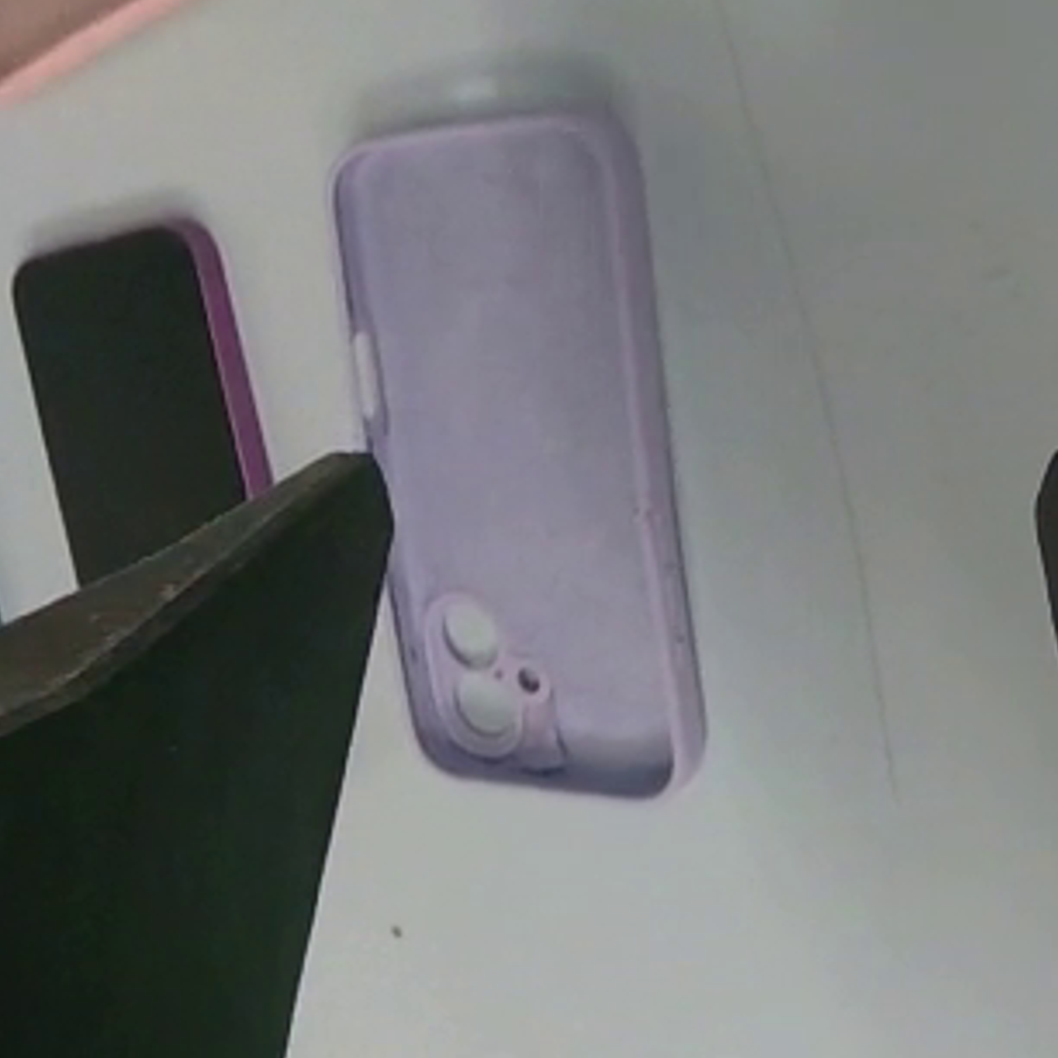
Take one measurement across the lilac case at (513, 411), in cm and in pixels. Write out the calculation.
Real span ≈ 15.2 cm
Opposite edges: (480, 123), (556, 786)
Span in pixels = √((556 - 480)² + (786 - 123)²) = 667 px
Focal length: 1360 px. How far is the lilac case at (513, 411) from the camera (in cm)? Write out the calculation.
Depth = focal length × real span / span in pixels = 1360 × 15.2 / 667 = 31.0 cm
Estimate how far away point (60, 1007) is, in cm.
7.8
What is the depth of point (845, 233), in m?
0.260
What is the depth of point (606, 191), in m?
0.281
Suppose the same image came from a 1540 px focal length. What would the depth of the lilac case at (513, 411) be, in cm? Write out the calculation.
Depth = focal length × real span / span in pixels = 1540 × 15.2 / 667 = 35.1 cm
